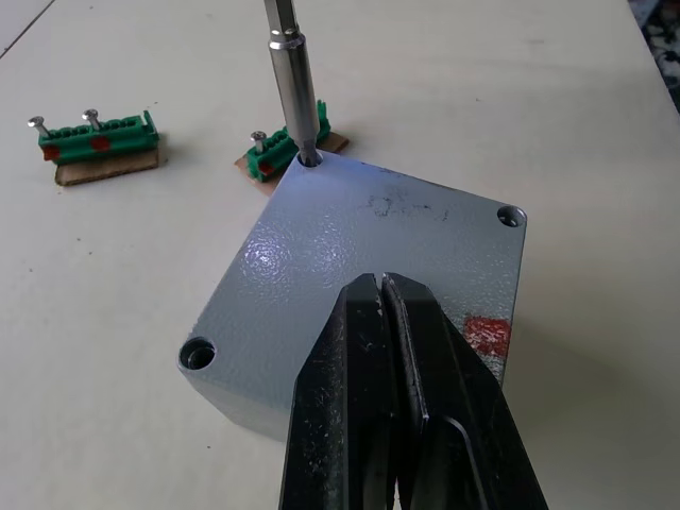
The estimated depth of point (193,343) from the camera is 9.9cm.
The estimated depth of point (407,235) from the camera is 11.5cm.
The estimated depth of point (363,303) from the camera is 8.9cm.
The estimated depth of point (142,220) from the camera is 18.3cm.
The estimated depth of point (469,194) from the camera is 12.6cm.
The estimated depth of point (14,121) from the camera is 21.2cm.
